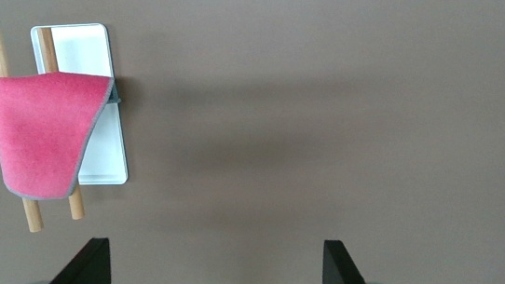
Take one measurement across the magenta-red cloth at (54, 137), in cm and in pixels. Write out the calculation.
Physical span ≈ 15.2 cm
Endpoints: (49, 72), (60, 198)
Apparent span = sqrt((60 - 49)^2 + (198 - 72)^2) = 126 px
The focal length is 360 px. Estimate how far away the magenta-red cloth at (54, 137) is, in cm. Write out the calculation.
Depth = focal length * physical span / apparent span = 360 * 15.2 / 126 = 43.4 cm
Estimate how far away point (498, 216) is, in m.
0.543
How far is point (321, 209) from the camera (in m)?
0.557
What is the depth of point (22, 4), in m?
0.501
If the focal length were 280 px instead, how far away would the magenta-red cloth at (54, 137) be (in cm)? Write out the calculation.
Depth = focal length * physical span / apparent span = 280 * 15.2 / 126 = 33.8 cm
